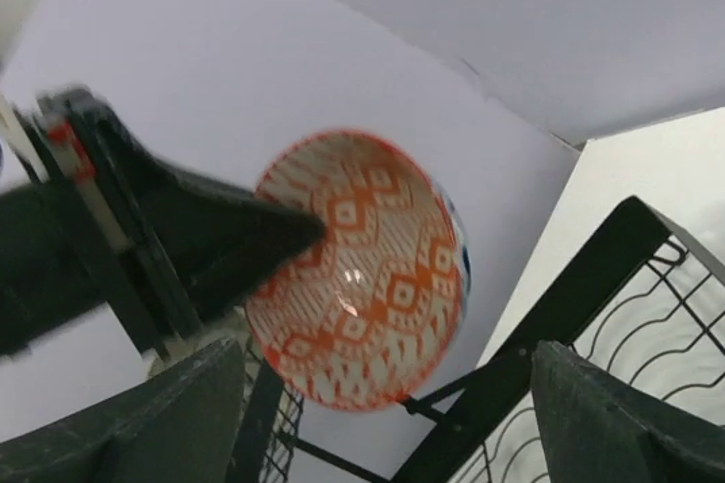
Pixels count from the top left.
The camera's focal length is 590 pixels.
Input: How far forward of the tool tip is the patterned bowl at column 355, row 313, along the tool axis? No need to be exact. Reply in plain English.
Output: 9 cm ahead.
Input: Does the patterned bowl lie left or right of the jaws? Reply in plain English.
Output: That's left.
